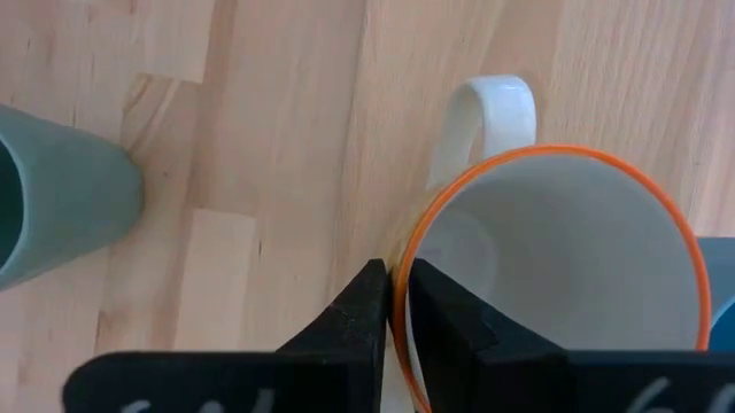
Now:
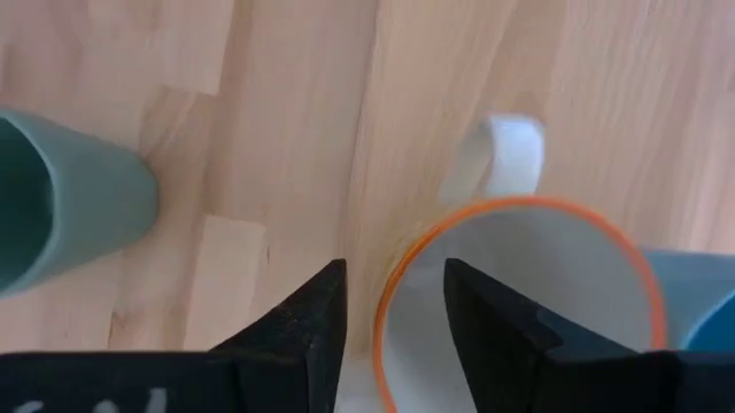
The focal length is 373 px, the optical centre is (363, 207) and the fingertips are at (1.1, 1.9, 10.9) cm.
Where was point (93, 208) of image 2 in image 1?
[68, 203]
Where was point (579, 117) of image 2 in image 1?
[582, 100]
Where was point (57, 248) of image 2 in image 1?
[29, 245]
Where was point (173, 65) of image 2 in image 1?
[155, 52]
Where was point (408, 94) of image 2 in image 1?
[401, 81]
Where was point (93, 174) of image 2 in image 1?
[67, 167]
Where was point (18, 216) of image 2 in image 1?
out of view
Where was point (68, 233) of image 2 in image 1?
[41, 229]
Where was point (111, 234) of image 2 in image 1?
[92, 230]
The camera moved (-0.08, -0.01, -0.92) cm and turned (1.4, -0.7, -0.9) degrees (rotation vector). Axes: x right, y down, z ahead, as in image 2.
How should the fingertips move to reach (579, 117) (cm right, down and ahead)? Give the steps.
Match in image 1: (582, 100)
Lens distortion: small
Without the rotation = (582, 100) rotated by (-1.4, 0.7, 0.9) degrees = (588, 113)
Shift in x = 588 − 579 = 9 px, too small to triangulate
Depth ≈ 20.9 cm
Right of the camera = (x − centre x) × depth ÷ focal length = (579 − 363) × 20.9 ÷ 373 = 12.1 cm
Down from the camera = (y − centre y) × depth ÷ focal length = (117 − 207) × 20.9 ÷ 373 = -5.0 cm
Offset = (right, down, depth) − fingertips = (12.1, -5.0, 20.9) − (1.1, 1.9, 10.9) = (11.0, -6.9, 10.0) cm
Between the fingers? no
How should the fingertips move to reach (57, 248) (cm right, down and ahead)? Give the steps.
Match in image 1: (29, 245)
Lens distortion: small
Without the rotation = (29, 245) rotated by (-1.4, 0.7, 0.9) degrees = (36, 249)
Shift in x = 36 − 57 = -21 px
Pixels from centre = 36 − 363 = -327 px
Depth = (focal length × move right − pixels from centre × move ahead) ÷ shift = (373 × (-0.08) − (-327) × (-0.92)) ÷ (-21) = (-29.84 − 300.84) ÷ (-21) = -330.68 ÷ (-21) = 15.7 cm
Right of the camera ≈ -13.0 cm
Down from the camera ≈ 1.8 cm
Offset = (right, down, depth) − fingertips = (-13.0, 1.8, 15.7) − (1.1, 1.9, 10.9) = (-14.1, -0.1, 4.8) cm
Between the fingers? no
